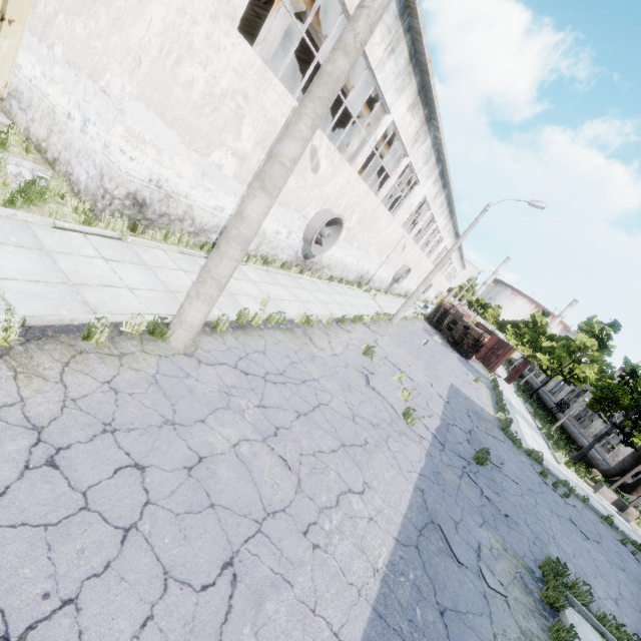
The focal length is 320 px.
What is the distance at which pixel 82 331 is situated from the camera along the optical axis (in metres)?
4.77

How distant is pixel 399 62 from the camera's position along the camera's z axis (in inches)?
464

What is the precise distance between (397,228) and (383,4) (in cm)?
1973

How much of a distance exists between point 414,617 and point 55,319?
20.6 ft

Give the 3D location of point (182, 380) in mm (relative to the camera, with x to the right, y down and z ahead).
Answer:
(-2229, 965, 5188)

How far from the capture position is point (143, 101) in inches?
280

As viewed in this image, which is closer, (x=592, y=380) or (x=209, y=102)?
(x=209, y=102)

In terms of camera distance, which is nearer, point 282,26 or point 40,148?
point 40,148

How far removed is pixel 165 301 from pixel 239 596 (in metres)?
5.36

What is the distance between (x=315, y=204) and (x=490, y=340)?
88.9ft

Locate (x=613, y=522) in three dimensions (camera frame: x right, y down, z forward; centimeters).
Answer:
(1184, 816, 1295)

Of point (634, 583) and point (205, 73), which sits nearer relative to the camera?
point (205, 73)

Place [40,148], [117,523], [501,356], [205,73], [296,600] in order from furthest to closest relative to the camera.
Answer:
[501,356], [40,148], [205,73], [296,600], [117,523]

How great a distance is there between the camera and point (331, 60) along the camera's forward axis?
430 centimetres

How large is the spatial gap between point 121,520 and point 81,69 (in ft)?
34.4

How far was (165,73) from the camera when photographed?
268 inches

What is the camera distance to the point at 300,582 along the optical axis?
3684mm

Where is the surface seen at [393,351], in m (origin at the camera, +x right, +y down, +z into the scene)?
(3.41, 1.44, 15.07)

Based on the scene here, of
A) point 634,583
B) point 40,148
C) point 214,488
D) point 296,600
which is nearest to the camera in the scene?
point 296,600

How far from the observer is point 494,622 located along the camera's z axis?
4.97 metres

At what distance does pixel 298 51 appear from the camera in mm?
20578

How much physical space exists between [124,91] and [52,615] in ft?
30.6

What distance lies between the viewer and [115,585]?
2.72 meters
